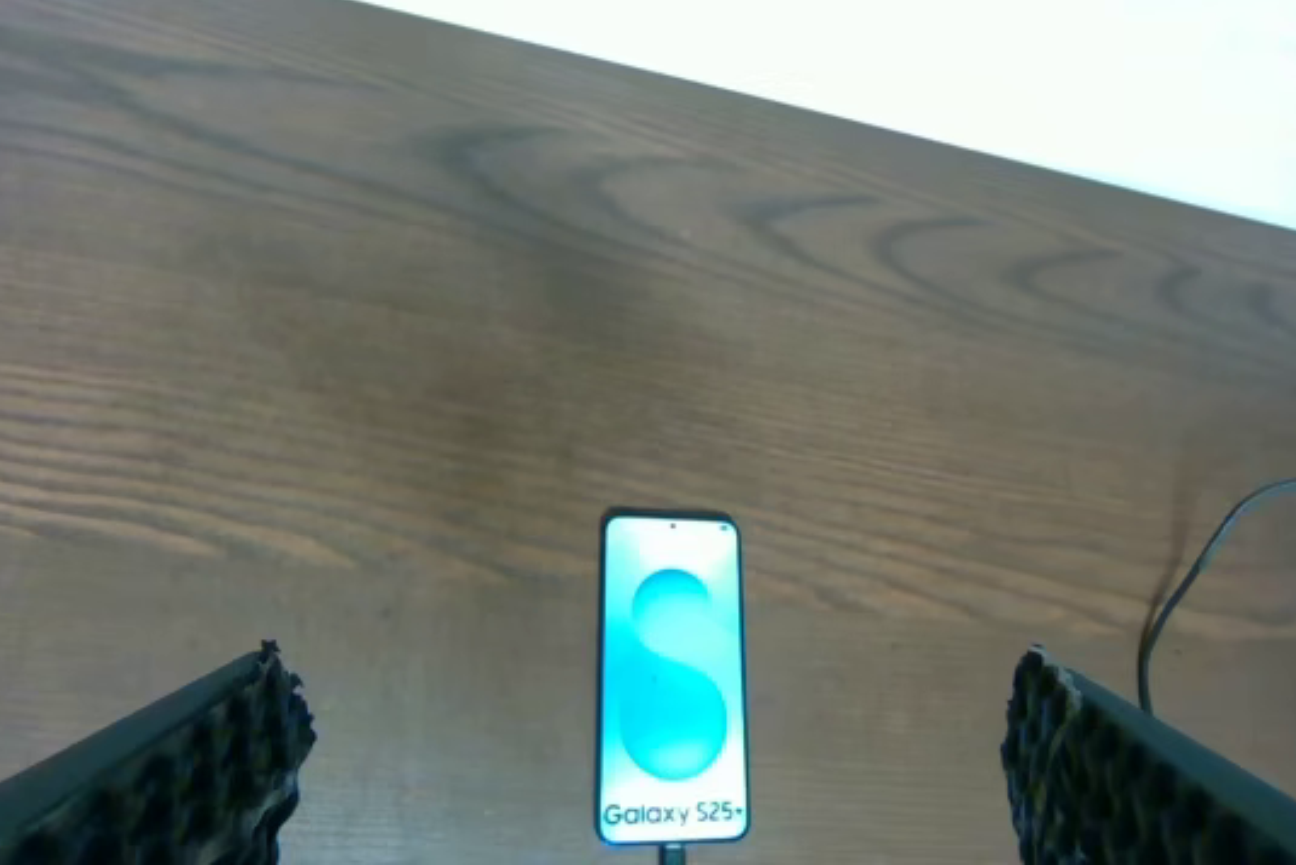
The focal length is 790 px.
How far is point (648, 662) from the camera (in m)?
0.40
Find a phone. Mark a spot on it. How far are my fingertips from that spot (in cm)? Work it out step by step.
Where the fingertips would meet: at (657, 708), depth ≈ 9.5 cm
Phone: at (672, 742), depth ≈ 38.6 cm
Ahead = object depth - fingertip depth = 38.6 - 9.5 = 29.1 cm
Right of the fingertips ≈ 0.4 cm
Down from the fingertips ≈ 12.0 cm
Total distance = √(ahead² + right² + down²) = √(29.1² + 0.4² + 12.0²) = 31.5 cm
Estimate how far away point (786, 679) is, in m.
0.42
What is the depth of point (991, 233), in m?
0.57
